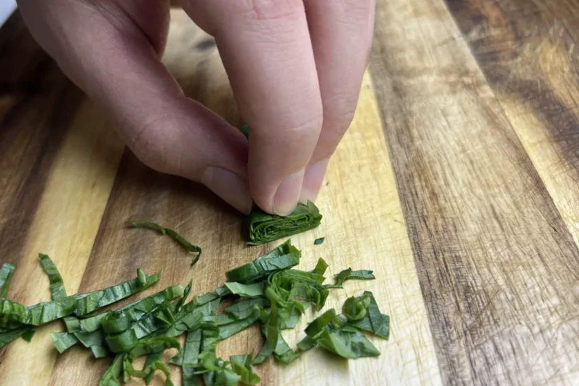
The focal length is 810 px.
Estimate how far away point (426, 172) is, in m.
0.224
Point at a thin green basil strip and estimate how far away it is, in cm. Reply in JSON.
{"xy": [48, 309], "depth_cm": 20.2}
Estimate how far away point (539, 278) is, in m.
0.196
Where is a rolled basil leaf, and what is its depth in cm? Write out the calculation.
Location: (281, 223)
Endpoints: (250, 232), (320, 214)
Apparent span = sqrt((320 - 250)^2 + (232 - 214)^2) = 72 px
Actual span ≈ 1.9 cm
Depth = focal length * actual span / apparent span = 810 * 1.9 / 72 = 21.4 cm
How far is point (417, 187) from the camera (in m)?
0.220
